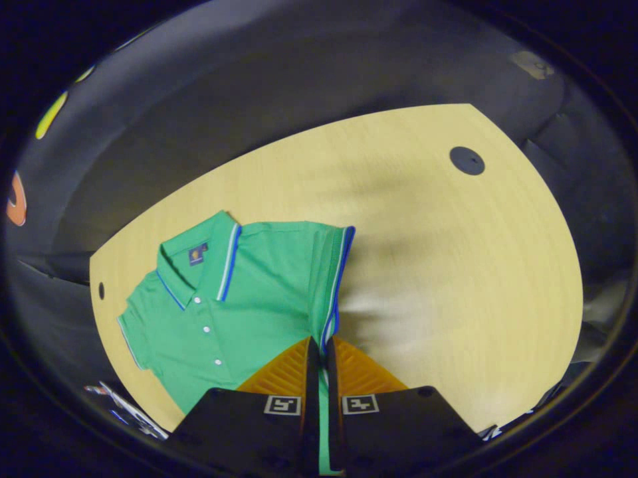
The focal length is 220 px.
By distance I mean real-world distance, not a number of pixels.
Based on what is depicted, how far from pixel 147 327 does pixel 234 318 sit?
0.22 metres

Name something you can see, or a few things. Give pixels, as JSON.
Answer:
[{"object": "sleeve cuff", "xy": [337, 279]}]

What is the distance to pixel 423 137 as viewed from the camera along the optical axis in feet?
0.81

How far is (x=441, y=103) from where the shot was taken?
259 mm

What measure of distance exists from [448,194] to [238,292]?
0.29m

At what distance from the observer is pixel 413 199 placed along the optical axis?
0.741 ft

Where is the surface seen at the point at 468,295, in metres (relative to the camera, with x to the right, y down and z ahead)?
(0.161, 0.068, 0.181)

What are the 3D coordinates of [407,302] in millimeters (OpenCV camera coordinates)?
(91, 73, 196)

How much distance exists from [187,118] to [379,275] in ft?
1.05

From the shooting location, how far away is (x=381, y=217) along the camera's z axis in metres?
0.23

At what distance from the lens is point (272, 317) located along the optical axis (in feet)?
0.71

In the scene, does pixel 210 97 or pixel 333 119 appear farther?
pixel 333 119

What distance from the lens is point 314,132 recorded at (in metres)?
0.29

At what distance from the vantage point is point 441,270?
0.20 metres

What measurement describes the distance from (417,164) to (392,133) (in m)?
0.07

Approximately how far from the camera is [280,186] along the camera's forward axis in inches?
10.60

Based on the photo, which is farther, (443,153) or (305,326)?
(443,153)
